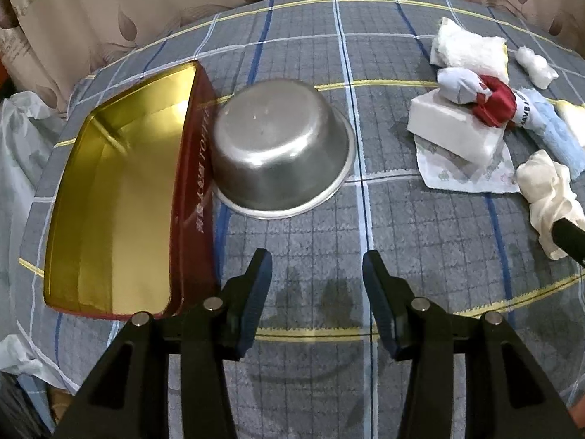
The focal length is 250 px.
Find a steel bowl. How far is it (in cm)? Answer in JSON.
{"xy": [282, 146], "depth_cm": 16.3}
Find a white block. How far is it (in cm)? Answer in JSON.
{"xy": [448, 124], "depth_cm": 15.8}
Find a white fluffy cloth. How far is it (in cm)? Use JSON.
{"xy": [457, 48], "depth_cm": 18.6}
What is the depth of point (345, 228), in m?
0.172
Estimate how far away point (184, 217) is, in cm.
14.0
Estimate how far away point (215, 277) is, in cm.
16.0
